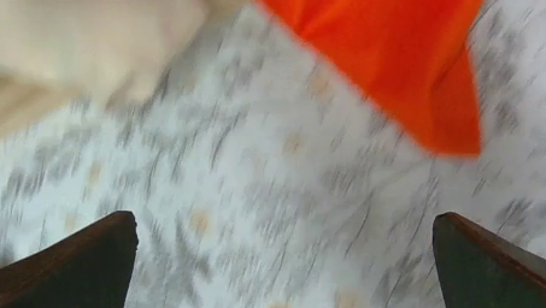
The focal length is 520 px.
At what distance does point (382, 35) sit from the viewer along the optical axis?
29.2 cm

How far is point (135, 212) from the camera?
358 millimetres

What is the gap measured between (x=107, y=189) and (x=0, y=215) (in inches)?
4.08

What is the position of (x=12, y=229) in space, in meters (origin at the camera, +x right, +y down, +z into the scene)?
(-0.198, 0.057, 0.400)

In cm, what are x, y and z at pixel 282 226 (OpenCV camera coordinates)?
(0.6, 4.4, 31.4)

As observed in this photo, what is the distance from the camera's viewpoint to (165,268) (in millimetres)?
340

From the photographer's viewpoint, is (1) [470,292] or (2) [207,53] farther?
(2) [207,53]

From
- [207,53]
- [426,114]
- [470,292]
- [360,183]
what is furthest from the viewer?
[207,53]

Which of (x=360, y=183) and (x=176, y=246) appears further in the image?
(x=176, y=246)

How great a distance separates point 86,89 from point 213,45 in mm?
94

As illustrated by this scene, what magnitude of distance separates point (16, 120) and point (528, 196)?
36.0 cm

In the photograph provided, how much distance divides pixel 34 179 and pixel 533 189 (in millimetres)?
344

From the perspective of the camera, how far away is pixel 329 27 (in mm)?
310

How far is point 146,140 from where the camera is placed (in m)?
0.365

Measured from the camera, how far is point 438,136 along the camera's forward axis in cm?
28.0

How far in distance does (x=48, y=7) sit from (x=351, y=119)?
0.180 metres

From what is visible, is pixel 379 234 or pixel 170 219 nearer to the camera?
pixel 379 234

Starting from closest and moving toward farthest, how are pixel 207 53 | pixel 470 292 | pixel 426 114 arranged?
pixel 470 292, pixel 426 114, pixel 207 53

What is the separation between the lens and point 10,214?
0.403 meters

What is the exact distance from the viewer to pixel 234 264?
0.322m

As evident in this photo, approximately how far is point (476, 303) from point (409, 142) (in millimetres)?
185

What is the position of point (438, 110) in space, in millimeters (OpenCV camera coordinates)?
(89, -24, 278)

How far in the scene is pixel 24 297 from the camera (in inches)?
3.49
